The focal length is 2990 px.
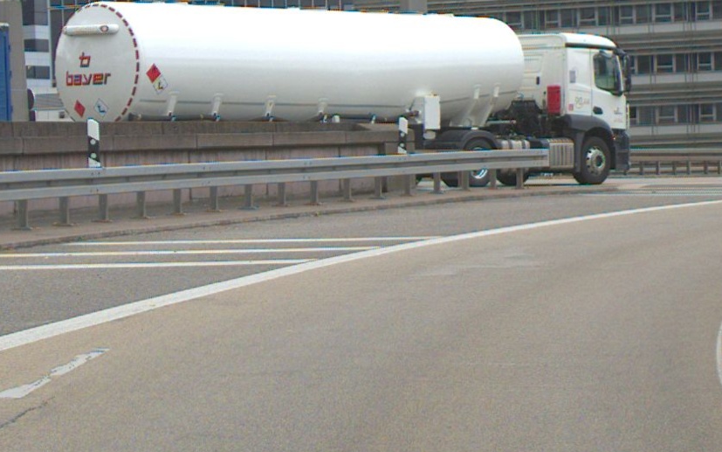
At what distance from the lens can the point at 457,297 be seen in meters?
24.1

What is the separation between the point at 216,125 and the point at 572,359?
2817 cm

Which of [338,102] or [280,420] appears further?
[338,102]

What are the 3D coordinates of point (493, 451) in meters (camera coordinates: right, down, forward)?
(0.59, 1.00, 13.45)

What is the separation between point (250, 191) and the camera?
4255 centimetres

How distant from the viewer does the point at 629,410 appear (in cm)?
1542

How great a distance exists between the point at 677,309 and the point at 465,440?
933cm

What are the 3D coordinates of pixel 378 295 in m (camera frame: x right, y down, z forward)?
(0.14, 0.56, 24.02)

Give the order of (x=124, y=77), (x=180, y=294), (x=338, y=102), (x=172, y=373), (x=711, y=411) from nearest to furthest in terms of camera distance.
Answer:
(x=711, y=411) < (x=172, y=373) < (x=180, y=294) < (x=124, y=77) < (x=338, y=102)

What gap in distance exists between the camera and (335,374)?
1704cm

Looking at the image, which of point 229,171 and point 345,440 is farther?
point 229,171

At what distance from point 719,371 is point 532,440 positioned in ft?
13.4

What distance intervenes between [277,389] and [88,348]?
2.58 metres

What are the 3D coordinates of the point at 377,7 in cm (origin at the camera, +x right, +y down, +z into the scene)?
(31, -413, 5686)

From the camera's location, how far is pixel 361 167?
1701 inches

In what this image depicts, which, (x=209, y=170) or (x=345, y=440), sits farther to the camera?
(x=209, y=170)

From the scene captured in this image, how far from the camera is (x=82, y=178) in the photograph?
33.2 meters

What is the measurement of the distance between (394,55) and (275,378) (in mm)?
39636

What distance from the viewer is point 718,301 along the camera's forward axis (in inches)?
951

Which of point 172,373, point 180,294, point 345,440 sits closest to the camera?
point 345,440

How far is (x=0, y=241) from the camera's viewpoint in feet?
97.8

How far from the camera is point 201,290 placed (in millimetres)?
24281

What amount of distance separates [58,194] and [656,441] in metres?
19.1
